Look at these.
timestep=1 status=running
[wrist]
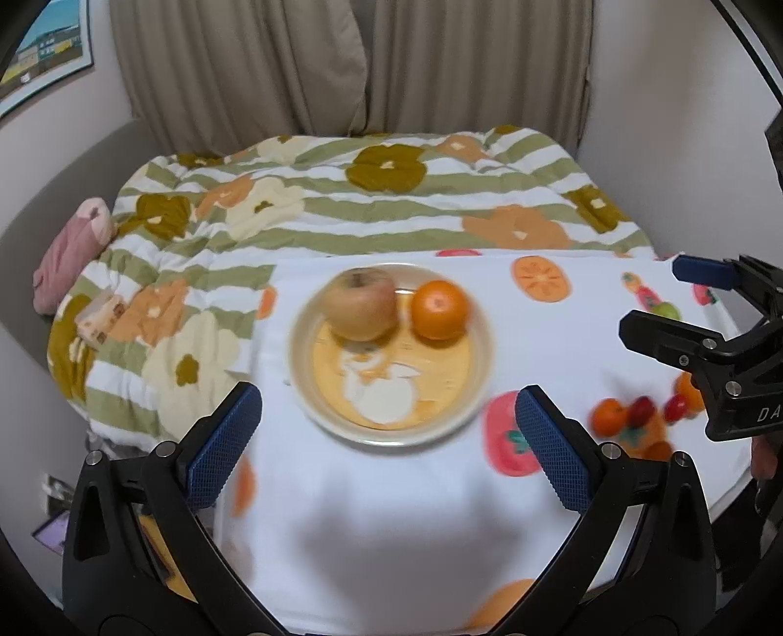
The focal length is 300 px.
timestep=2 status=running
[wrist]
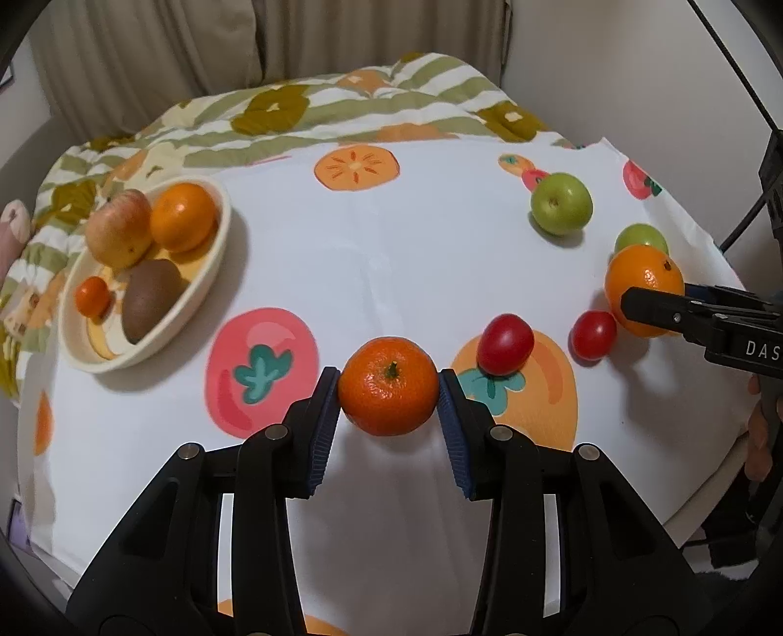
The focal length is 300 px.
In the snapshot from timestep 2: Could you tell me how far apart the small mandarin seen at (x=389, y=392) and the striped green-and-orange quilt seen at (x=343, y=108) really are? 30.3 in
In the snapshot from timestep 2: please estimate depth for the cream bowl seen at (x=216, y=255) 6.6 in
